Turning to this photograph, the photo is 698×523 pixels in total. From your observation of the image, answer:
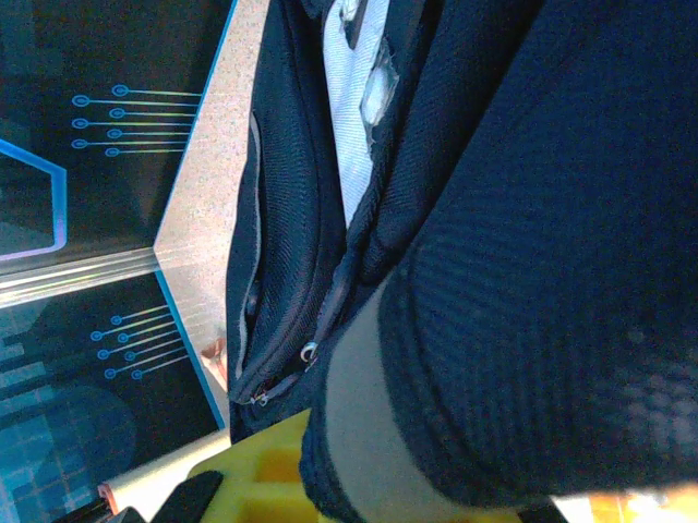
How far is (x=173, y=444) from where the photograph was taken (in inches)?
29.46

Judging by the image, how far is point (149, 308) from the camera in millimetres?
826

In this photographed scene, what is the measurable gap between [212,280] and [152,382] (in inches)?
11.26

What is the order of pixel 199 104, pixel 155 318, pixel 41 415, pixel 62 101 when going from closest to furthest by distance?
pixel 62 101 → pixel 199 104 → pixel 41 415 → pixel 155 318

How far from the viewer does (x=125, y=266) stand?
2.679 ft

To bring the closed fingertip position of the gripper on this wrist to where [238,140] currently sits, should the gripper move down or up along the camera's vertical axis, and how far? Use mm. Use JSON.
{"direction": "up", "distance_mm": 177}

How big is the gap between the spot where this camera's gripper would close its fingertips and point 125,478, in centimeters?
55.2

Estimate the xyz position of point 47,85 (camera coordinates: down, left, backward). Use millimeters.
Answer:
(-188, 316, -440)

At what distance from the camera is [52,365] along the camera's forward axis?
70.8 cm

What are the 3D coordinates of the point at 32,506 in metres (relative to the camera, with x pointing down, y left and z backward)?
(0.355, 0.470, -0.625)

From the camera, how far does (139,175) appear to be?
2.084ft

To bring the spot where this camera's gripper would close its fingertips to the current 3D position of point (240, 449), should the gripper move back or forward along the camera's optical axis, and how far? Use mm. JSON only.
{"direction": "back", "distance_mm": 24}

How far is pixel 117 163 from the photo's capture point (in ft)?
1.936

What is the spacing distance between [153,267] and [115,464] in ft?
1.174

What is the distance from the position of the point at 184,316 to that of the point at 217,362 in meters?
0.236

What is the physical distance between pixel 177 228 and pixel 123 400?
1.053ft

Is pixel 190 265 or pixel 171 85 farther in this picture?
pixel 190 265

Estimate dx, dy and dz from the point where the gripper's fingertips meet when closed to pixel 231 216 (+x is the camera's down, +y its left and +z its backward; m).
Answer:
(-0.097, 0.150, -0.442)

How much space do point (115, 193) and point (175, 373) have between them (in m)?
0.349

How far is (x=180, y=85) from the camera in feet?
1.698

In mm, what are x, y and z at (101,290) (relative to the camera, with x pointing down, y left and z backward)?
(46, 467, -796)

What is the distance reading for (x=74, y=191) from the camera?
0.602 m

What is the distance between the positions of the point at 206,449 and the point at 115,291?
0.402 metres

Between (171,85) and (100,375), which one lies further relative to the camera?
(100,375)

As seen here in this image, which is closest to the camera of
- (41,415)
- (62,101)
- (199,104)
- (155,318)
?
(62,101)

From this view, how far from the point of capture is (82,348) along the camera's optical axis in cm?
74.0
